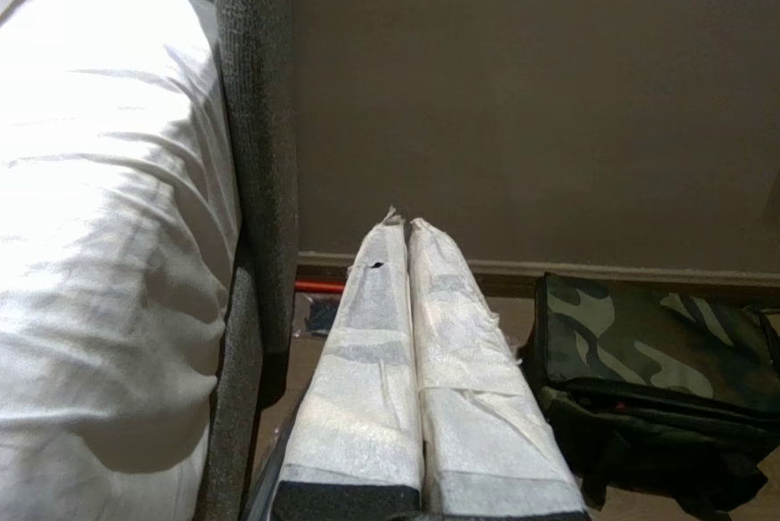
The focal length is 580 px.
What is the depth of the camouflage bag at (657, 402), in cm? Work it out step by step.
Actual span ≈ 27.9 cm
Opposite edges: (642, 489), (677, 294)
Apparent span = √((677 − 642)² + (489 − 294)²) = 198 px
Distance = focal length × actual span ÷ apparent span = 580 × 27.9 ÷ 198 = 81.7 cm
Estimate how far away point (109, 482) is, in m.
0.29
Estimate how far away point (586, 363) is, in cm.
76.2
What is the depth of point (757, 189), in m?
0.90
